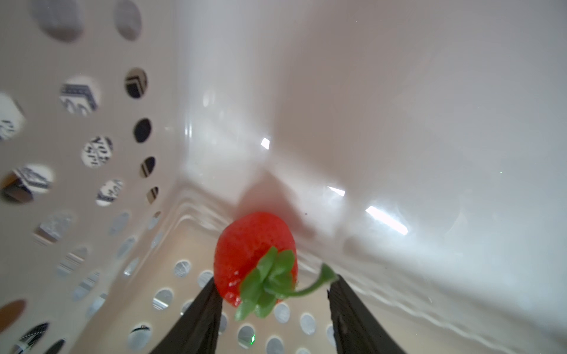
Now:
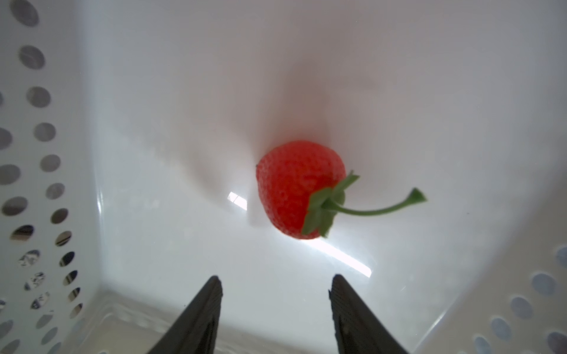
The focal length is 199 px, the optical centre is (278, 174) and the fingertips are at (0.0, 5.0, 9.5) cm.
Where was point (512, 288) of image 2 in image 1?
out of view
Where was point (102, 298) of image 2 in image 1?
[180, 192]
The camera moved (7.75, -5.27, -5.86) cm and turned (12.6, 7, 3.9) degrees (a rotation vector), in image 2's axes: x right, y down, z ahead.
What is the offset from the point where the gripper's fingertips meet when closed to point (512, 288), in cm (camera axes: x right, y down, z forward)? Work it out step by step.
In image 1: out of view, so can't triangulate
Estimated depth ≈ 10.4 cm
Right of the camera ≈ 12.4 cm
Down from the camera ≈ 5.6 cm
Offset = (right, down, depth) - fingertips = (12.4, 5.6, 10.4) - (0.0, 5.0, 9.5) = (12.4, 0.6, 0.9) cm
Would closing now pinch that exact spot? no
